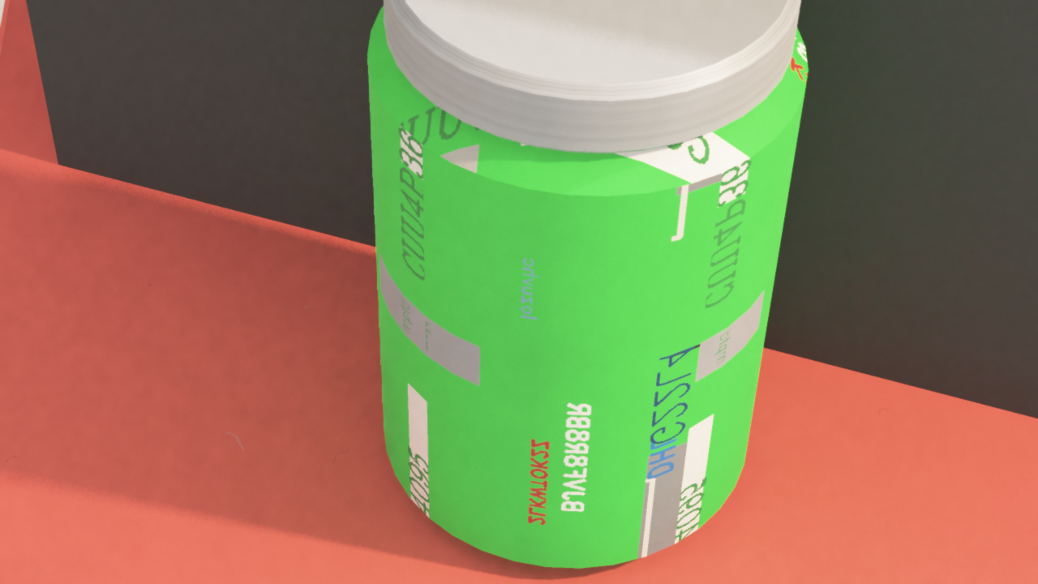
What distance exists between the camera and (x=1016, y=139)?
38.2 centimetres

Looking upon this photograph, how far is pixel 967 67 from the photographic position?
375 millimetres

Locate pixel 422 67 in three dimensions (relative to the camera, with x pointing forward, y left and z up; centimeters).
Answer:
(32.2, 1.6, 3.8)

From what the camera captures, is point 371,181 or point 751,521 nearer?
point 751,521

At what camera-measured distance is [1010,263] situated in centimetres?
40.4

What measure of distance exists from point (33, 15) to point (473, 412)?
16.7cm

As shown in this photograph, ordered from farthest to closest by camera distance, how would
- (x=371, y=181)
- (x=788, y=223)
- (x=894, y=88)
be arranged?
1. (x=371, y=181)
2. (x=788, y=223)
3. (x=894, y=88)

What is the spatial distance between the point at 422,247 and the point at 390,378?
0.051 m

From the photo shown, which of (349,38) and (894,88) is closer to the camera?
(894,88)

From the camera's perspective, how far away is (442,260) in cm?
34.3

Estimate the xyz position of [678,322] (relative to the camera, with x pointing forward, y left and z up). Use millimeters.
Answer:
(346, -29, -6)

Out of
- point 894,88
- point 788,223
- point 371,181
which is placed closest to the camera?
point 894,88

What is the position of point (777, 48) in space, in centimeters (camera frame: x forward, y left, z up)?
(32.2, -4.4, 4.2)

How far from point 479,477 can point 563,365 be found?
0.135 ft

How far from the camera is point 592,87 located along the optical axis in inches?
12.14

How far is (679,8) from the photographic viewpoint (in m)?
0.324

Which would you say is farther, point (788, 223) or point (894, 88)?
point (788, 223)

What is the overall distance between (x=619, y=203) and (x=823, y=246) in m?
0.111

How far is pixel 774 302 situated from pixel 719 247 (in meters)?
0.101

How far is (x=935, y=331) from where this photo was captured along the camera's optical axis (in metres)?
0.424

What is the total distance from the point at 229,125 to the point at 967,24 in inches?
7.17

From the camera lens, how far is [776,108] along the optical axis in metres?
0.333

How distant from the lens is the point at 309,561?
0.398 m
